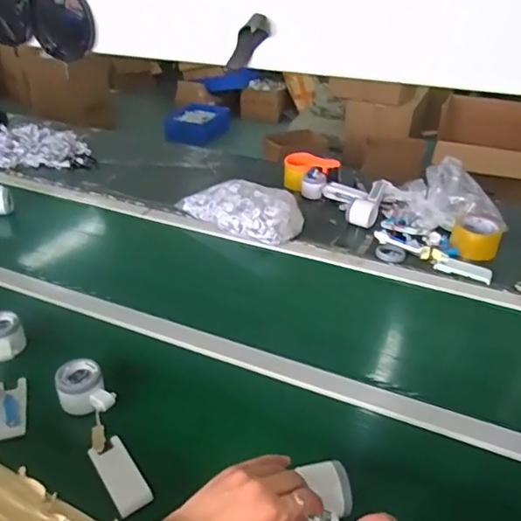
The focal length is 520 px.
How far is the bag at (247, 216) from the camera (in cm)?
117.1
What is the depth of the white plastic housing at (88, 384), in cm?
70.0
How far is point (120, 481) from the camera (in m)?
0.606
